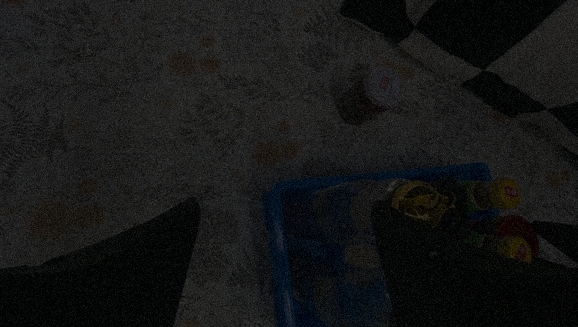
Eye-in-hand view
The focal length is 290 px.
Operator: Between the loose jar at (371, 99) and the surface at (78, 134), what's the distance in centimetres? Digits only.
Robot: 39.3
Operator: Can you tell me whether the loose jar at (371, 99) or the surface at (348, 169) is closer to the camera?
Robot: loose jar at (371, 99)
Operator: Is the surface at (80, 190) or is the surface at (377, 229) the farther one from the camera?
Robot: surface at (80, 190)
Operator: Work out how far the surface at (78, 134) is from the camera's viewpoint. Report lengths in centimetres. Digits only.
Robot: 37.5
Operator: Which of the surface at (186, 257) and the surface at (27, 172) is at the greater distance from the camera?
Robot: surface at (27, 172)
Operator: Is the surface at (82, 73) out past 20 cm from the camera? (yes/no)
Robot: Yes
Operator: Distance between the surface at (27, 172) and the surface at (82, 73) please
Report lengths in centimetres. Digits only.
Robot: 14.3
